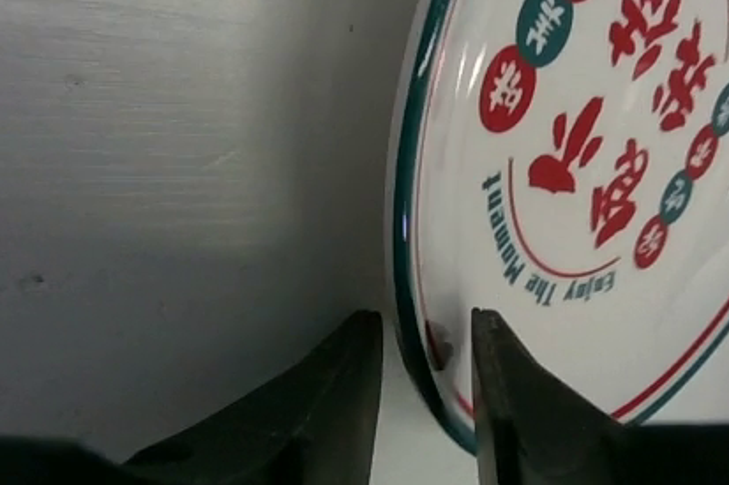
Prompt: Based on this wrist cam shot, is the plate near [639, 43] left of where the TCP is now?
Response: no

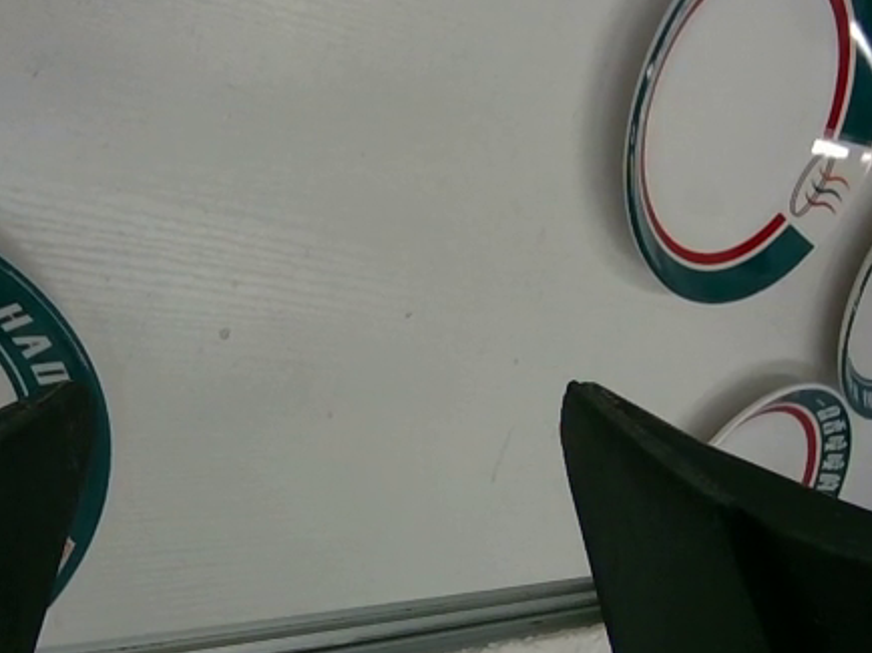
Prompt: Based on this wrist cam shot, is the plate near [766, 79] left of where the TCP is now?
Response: no

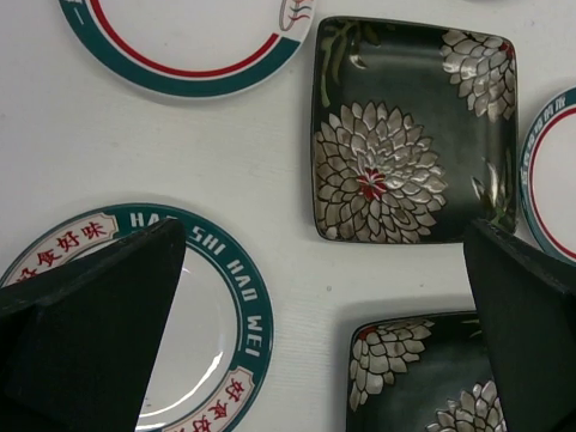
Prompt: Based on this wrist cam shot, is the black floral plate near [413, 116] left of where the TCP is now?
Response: no

